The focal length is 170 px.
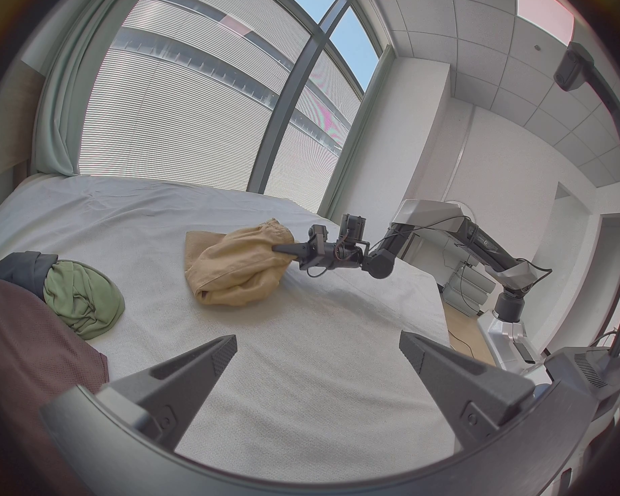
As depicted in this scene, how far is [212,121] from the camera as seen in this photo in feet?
3.029

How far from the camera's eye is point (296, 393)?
17.7 centimetres

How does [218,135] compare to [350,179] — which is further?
[350,179]

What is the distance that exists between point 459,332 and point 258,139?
2684 millimetres

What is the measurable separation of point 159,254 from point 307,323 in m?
0.328

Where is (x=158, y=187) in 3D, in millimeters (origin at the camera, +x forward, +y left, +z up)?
(646, 720, 287)

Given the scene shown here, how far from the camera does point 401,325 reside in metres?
0.390

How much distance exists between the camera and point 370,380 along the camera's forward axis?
22.2 centimetres

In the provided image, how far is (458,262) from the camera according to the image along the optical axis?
2.041 m

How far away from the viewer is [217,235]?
0.402 metres

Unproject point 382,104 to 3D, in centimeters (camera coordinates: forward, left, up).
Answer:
(170.0, -89.8, 180.0)

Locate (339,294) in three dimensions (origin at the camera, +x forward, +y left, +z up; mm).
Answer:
(429, -75, -118)

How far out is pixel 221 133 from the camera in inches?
40.27

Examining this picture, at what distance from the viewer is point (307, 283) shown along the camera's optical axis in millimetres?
421

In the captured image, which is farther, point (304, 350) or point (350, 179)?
point (350, 179)

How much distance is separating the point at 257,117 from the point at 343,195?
134.2cm

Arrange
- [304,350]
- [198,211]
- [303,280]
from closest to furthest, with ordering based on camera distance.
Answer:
[304,350] < [303,280] < [198,211]

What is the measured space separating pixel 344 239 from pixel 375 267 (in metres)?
0.101

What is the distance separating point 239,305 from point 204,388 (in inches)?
8.90

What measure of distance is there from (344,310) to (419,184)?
102.40 inches

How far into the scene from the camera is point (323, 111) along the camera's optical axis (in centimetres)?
148.5

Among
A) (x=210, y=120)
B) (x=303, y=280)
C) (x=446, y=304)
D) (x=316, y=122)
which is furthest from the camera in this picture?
(x=446, y=304)
